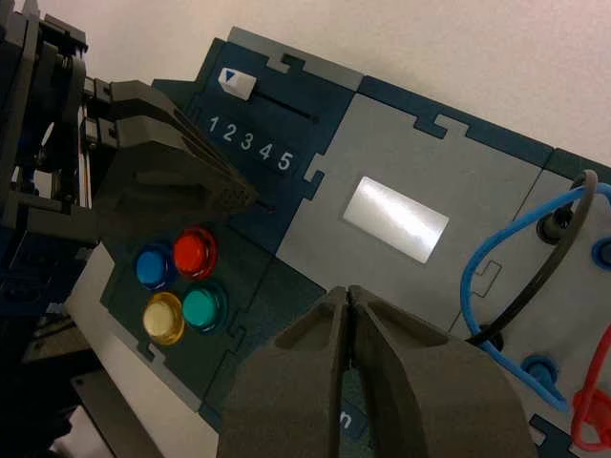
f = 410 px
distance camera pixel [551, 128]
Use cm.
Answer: 24.4
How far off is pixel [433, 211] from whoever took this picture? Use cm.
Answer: 19.0
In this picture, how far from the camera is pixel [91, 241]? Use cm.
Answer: 11.5
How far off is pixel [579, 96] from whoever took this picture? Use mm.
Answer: 238
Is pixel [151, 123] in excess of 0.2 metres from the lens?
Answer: nope
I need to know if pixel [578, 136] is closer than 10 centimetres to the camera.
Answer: nope
